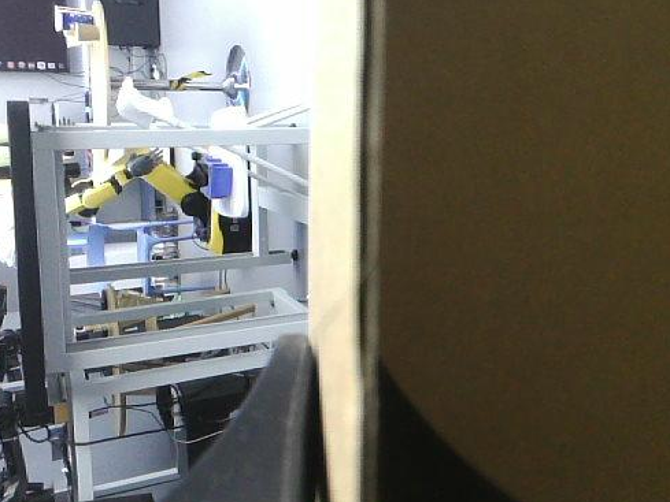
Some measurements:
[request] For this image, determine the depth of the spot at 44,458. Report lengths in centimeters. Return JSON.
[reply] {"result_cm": 224.7}
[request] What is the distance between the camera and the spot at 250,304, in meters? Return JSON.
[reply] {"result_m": 3.396}
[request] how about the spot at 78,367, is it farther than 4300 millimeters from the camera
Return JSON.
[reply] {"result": false}
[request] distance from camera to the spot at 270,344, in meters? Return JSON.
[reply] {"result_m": 2.081}
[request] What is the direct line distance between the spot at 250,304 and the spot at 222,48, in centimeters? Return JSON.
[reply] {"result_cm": 153.6}
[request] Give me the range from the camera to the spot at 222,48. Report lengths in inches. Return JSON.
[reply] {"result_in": 151.9}
